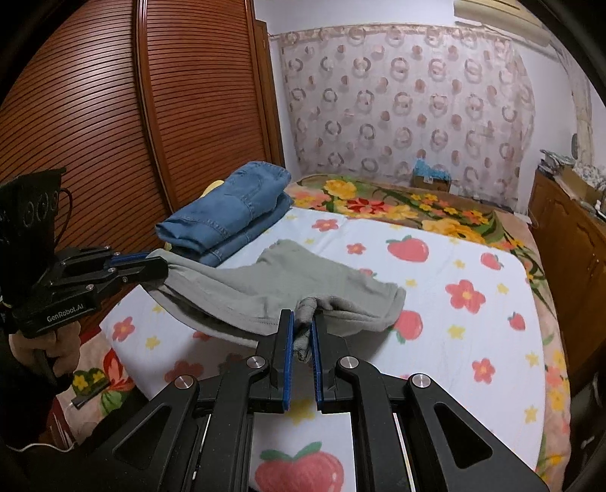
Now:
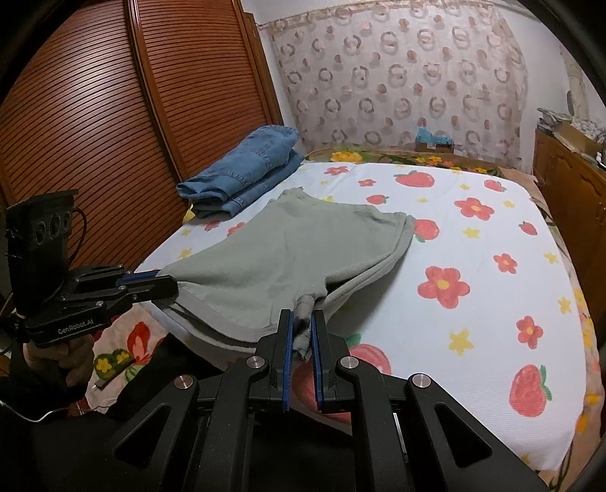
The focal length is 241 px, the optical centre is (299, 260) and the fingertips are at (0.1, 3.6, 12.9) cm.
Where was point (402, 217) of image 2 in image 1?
[393, 288]
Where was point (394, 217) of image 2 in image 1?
[385, 289]
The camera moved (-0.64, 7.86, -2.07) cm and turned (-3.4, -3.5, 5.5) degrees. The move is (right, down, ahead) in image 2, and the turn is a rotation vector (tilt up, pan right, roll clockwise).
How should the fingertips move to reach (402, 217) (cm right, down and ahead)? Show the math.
Same point in image 1: (393, 288)
Lens distortion: too large to triangulate
Depth ~ 29.2 cm
Right of the camera ~ 13.4 cm
Down from the camera ~ -5.7 cm
From the fingertips = (right, down, depth) - fingertips = (13.4, -5.7, 29.2) - (0.1, 3.6, 12.9) = (13.3, -9.3, 16.3) cm
Would closing now pinch that exact spot? no
